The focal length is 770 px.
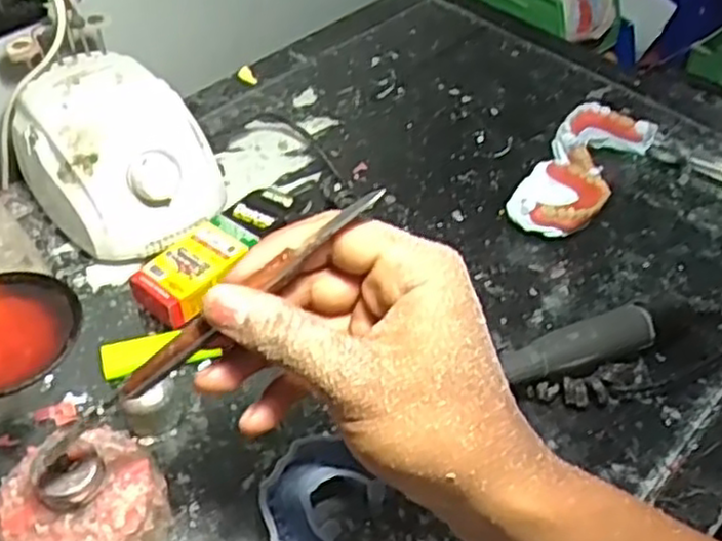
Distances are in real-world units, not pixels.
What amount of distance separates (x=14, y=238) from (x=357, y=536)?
0.973 feet

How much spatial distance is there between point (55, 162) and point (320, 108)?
22.2 cm

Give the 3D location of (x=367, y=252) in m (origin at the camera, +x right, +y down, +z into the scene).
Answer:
(0.003, -0.007, 0.300)

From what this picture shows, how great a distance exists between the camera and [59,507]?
0.333 meters

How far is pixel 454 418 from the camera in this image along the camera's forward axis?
279 mm

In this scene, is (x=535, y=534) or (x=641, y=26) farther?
(x=641, y=26)

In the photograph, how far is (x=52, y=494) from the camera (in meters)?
0.328

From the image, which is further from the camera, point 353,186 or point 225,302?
point 353,186

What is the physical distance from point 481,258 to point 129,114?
0.249 metres

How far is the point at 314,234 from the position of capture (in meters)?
0.305

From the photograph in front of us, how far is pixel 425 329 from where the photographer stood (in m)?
0.285

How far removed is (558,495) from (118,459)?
0.198 meters

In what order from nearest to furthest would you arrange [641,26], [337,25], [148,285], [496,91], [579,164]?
[148,285] < [579,164] < [496,91] < [337,25] < [641,26]

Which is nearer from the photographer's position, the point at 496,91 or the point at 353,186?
the point at 353,186

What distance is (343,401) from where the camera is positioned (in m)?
0.277

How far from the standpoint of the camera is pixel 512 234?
537 mm

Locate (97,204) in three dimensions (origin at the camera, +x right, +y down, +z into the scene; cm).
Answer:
(-16.3, -4.1, 47.9)

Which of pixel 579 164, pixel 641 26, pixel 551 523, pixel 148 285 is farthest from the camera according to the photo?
pixel 641 26

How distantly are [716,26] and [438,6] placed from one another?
1.146ft

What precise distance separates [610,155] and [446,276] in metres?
0.356

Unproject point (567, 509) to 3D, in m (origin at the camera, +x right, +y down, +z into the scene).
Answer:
(0.078, 0.090, 0.291)

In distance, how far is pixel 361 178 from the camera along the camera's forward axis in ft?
1.865

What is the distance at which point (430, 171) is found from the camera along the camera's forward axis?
576 millimetres
